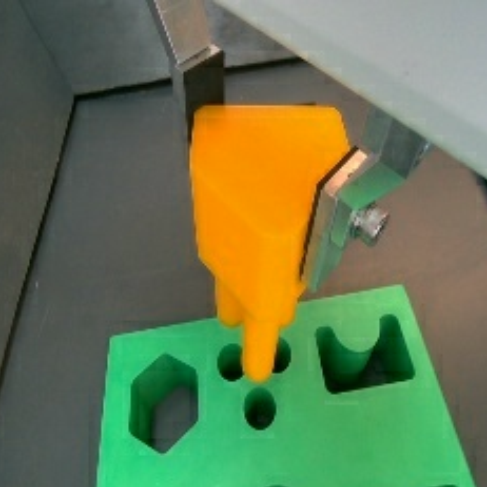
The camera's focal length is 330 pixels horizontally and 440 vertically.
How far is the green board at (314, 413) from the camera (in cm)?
22.0
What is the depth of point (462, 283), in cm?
30.3
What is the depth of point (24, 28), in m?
0.450
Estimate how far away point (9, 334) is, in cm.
31.4
